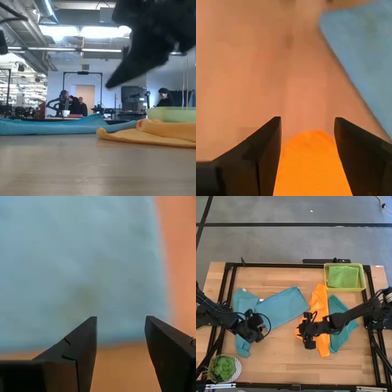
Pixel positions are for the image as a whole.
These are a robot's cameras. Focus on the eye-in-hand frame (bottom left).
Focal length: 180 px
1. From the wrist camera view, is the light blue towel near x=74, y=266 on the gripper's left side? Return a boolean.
true
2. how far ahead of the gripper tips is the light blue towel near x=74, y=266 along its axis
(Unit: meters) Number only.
0.069
